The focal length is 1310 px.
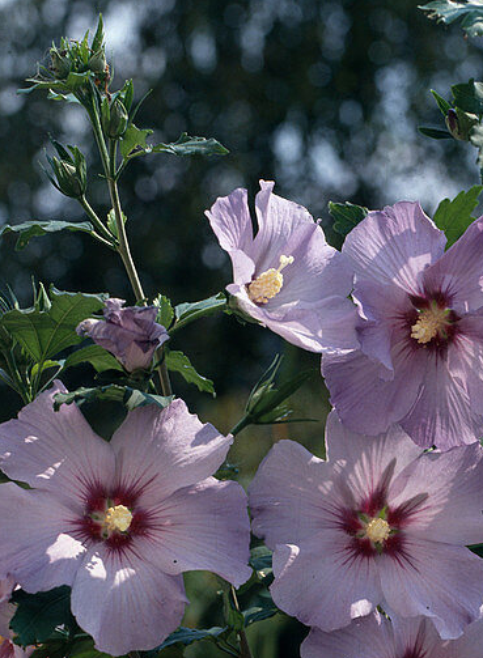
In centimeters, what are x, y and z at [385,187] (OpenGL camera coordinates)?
(66, 65, -607)

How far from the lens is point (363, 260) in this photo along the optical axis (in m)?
0.55

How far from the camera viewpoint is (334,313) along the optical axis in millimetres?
548

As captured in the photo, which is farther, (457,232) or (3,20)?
(3,20)

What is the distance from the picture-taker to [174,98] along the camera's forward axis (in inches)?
248

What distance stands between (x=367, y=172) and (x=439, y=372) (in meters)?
5.67

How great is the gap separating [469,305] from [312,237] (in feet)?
0.32

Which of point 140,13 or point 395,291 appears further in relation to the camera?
point 140,13

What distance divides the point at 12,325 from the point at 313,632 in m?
0.18

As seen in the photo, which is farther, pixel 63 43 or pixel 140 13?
pixel 140 13

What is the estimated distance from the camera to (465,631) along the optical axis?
0.56 metres

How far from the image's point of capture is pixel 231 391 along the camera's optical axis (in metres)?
5.72

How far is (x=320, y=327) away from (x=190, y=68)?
5779mm

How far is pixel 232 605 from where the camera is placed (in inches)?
22.2

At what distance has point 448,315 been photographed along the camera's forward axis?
0.55 meters

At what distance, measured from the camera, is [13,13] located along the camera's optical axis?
643cm

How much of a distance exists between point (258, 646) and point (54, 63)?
1149mm

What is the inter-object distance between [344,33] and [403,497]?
5.90 metres

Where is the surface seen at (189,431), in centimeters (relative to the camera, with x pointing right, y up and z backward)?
(-2, -4, -55)

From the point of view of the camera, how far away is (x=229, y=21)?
6.23 m

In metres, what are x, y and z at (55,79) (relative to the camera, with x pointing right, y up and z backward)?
(-0.08, 0.11, -0.62)
